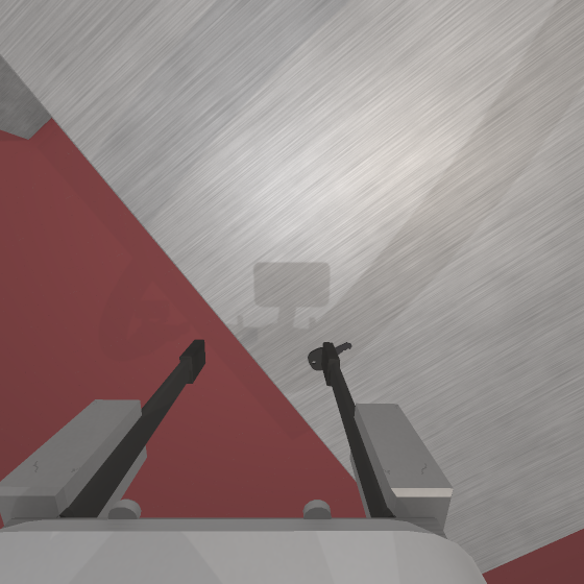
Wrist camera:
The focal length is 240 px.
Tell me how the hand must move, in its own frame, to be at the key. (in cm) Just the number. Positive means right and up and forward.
(+4, -6, +11)
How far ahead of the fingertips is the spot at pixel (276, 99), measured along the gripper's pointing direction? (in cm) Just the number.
11
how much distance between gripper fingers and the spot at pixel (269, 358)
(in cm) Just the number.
13
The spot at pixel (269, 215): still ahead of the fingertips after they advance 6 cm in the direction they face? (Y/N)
Y
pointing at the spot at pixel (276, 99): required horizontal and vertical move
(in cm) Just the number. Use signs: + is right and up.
(+1, +17)
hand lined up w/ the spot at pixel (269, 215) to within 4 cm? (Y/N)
N
